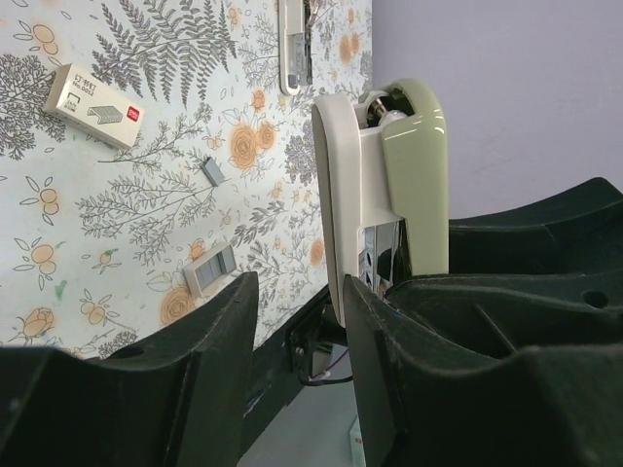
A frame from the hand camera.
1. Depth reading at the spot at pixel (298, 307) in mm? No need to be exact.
536 millimeters
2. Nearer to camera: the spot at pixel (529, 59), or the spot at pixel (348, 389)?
The spot at pixel (529, 59)
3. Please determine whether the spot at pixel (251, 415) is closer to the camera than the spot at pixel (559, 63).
Yes
